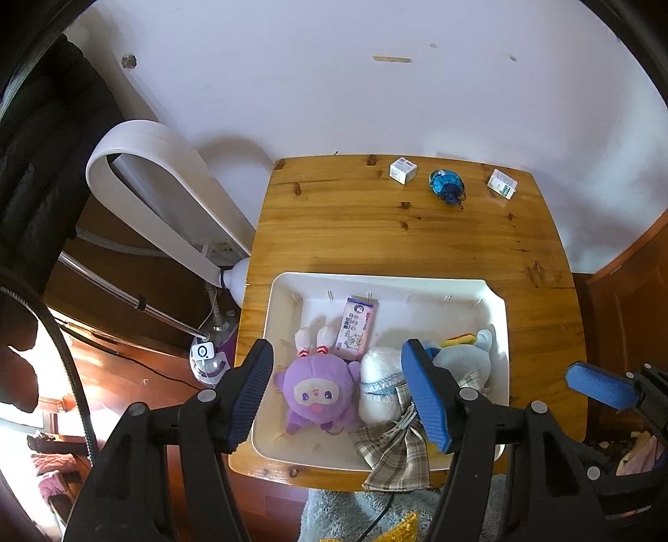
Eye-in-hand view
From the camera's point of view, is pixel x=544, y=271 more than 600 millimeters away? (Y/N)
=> N
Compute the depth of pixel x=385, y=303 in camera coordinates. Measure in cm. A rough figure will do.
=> The camera is 37 centimeters from pixel x=385, y=303.
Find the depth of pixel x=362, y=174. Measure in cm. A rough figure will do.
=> About 47 centimeters from the camera.
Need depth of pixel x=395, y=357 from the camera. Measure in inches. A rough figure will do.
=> It's about 11 inches away.
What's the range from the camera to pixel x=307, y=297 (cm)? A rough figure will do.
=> That's 38 centimeters.
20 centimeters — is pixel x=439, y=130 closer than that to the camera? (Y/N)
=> N
